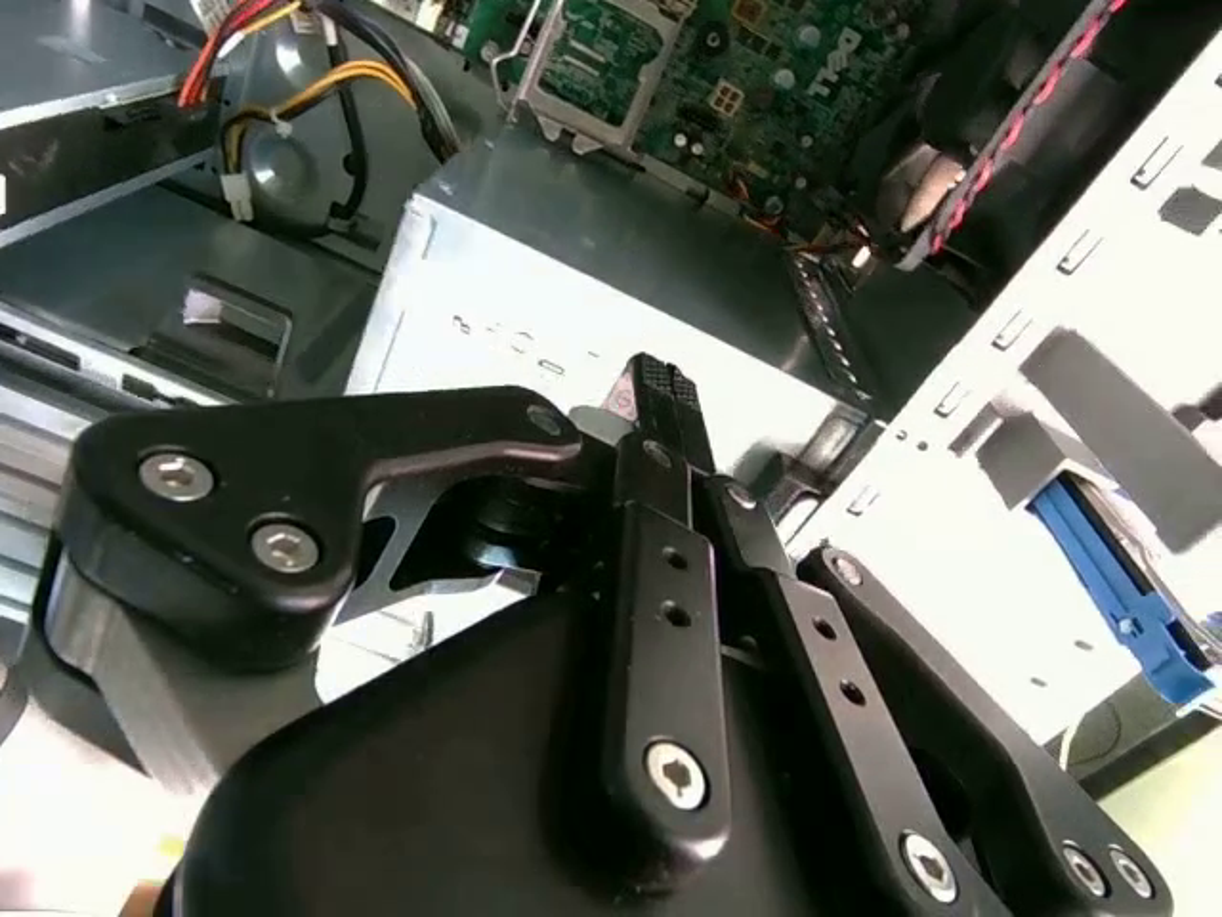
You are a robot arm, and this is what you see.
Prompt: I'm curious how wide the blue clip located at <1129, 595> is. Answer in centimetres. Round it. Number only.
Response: 2

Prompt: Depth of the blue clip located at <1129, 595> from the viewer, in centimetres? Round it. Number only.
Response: 30

